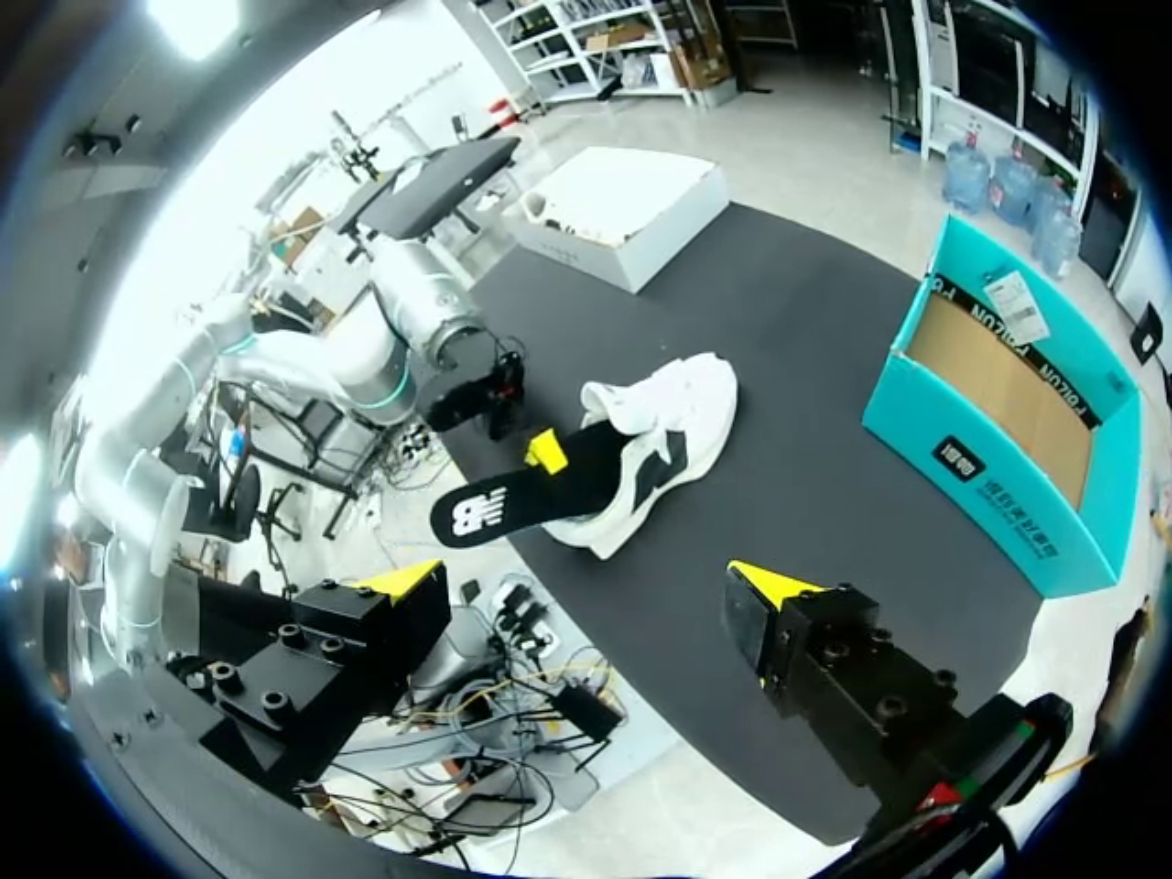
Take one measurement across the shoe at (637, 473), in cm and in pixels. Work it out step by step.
Physical size ≈ 22.7 cm
Edges: (615, 551), (670, 363)
Size in pixels = √((670 - 615)² + (551 - 363)²) = 196 px
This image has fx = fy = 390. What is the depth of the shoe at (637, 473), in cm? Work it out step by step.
Depth = focal length · physical size / size in pixels = 390 · 22.7 / 196 = 45.2 cm
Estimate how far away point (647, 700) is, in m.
0.366
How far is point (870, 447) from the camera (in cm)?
37.3
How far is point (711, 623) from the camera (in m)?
0.378
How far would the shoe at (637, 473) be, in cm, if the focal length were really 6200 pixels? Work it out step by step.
Depth = focal length · physical size / size in pixels = 6200 · 22.7 / 196 = 718.1 cm
